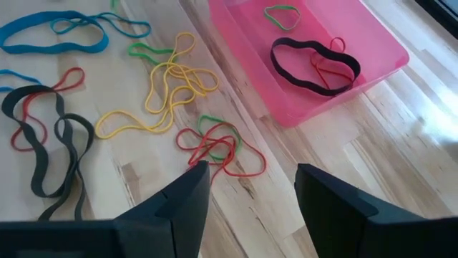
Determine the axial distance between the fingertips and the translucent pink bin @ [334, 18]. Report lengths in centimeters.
approx. 33.4cm
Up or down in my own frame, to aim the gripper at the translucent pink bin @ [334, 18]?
up
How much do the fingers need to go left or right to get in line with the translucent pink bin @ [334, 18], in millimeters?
158mm right
